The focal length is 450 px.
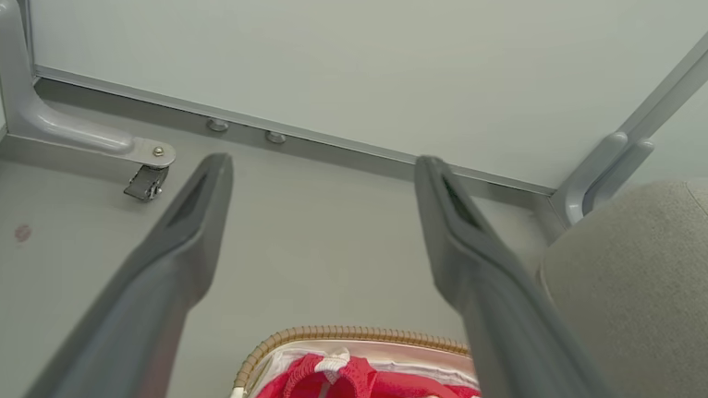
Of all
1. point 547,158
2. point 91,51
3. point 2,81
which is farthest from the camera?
point 547,158

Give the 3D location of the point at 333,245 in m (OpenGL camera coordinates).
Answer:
(-0.033, -0.073, -0.735)

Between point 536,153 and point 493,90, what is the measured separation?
18.2 cm

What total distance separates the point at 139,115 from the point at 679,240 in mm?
806

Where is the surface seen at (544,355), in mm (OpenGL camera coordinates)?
(28, -23, -69)

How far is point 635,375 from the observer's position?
20.27 inches

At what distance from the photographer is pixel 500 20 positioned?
66.1 cm

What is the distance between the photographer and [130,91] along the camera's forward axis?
68.3 centimetres

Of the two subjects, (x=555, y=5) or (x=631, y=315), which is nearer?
(x=631, y=315)

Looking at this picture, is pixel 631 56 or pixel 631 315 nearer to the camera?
pixel 631 315

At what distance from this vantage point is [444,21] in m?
0.65

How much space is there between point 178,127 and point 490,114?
0.55 m

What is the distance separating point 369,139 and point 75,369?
0.75 m

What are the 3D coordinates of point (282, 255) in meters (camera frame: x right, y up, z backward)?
(-0.108, -0.085, -0.685)

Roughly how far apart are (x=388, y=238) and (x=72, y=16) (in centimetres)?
60.2

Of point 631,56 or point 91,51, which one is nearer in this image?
point 91,51

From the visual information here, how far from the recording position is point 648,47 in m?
0.72

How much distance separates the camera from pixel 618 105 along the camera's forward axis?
2.599 ft

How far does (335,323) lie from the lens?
64.3 centimetres

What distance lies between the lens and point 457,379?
0.51 metres

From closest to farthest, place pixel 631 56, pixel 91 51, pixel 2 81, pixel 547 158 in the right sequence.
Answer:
pixel 2 81, pixel 91 51, pixel 631 56, pixel 547 158

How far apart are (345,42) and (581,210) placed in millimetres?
590

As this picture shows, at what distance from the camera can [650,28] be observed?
693mm
